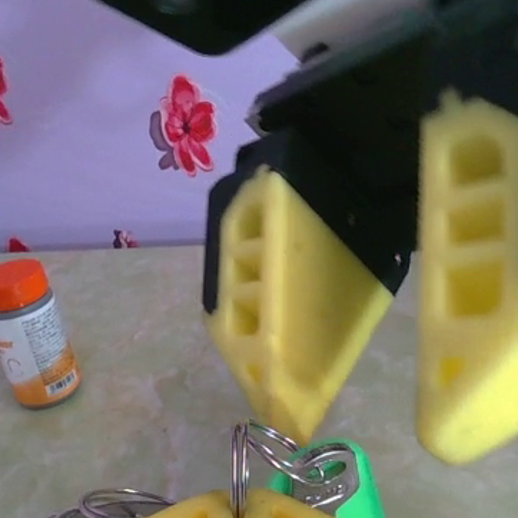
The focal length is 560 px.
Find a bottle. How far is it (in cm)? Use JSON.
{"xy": [17, 302], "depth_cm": 40.1}
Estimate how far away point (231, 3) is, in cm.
11.6
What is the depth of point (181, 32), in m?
0.123
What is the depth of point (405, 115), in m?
0.134
